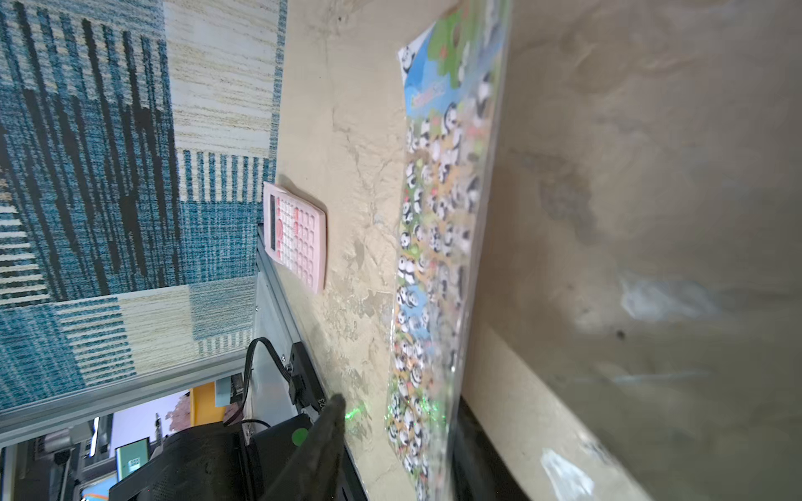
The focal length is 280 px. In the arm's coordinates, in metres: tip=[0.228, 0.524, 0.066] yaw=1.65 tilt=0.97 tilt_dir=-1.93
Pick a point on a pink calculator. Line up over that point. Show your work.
Pink calculator: at (295, 236)
Where the gripper would land: (488, 363)
Error right in the image ≈ -0.211 m
Error up in the image ≈ 0.041 m
Image right, in the arm's axes = (cos(yaw), sin(yaw)) = (cos(1.65), sin(1.65)) = (-0.079, 0.997)
Image up, in the arm's axes = (-sin(yaw), cos(yaw)) = (-0.997, -0.079)
Move = error right × image right + error up × image up = -0.211 × (-0.079, 0.997) + 0.041 × (-0.997, -0.079) = (-0.024, -0.214) m
Goal = tip + move = (0.228, 0.524) + (-0.024, -0.214) = (0.204, 0.310) m
Length of the move = √((-0.024)² + (-0.214)²) = 0.215 m
Lined up before the move (within 0.02 m)? 0.215 ≥ 0.02, so no
